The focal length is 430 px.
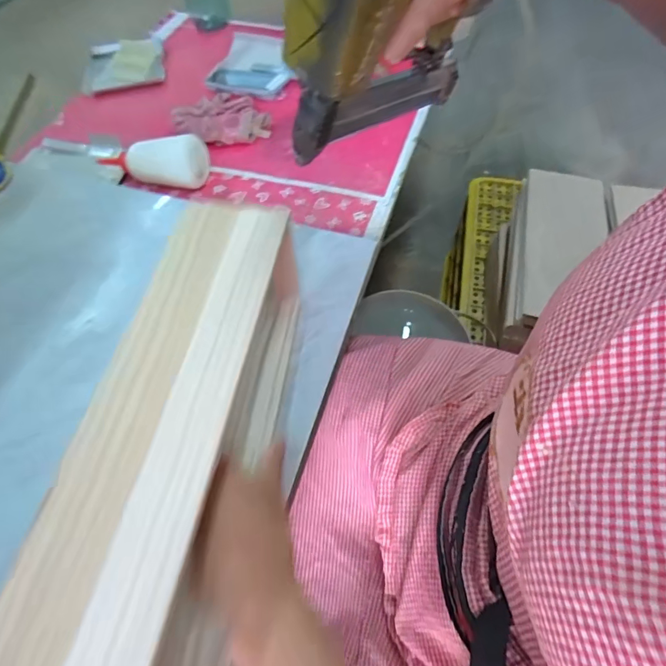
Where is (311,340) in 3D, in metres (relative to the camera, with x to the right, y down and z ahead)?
(-0.022, 0.008, 0.441)

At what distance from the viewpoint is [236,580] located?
261 mm

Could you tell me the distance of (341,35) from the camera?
9.66 inches

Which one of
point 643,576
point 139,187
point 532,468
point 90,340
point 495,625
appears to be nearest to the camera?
point 643,576

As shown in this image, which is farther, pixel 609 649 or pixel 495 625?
pixel 495 625

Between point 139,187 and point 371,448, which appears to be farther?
point 139,187

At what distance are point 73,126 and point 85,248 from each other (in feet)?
1.07

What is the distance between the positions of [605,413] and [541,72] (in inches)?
89.53

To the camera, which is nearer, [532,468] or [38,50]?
[532,468]

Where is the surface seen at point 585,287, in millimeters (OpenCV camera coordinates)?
(130, -23, 222)

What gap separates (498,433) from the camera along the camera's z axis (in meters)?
0.29

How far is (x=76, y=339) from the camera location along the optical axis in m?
0.45

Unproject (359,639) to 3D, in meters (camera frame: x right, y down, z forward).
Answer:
(0.026, 0.303, 0.426)

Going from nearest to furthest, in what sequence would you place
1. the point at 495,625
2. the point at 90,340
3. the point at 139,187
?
the point at 495,625
the point at 90,340
the point at 139,187

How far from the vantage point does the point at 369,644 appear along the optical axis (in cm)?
41.6

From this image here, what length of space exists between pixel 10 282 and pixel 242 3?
124.6 centimetres

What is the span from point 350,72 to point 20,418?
1.343 ft

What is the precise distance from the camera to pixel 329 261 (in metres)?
0.50

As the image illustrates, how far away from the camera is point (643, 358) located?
6.76 inches

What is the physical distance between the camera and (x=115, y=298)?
1.573 feet

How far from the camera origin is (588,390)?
181 millimetres

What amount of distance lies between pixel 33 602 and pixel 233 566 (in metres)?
0.10

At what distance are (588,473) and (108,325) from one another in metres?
0.45
